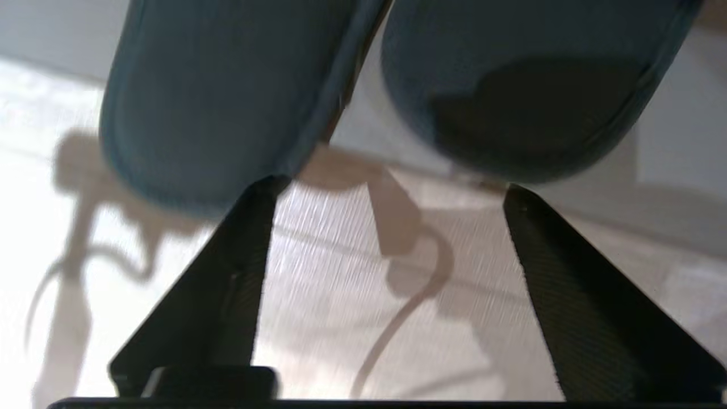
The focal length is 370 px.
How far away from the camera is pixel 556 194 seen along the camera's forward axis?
18.8cm

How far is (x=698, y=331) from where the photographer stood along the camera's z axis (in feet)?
0.636
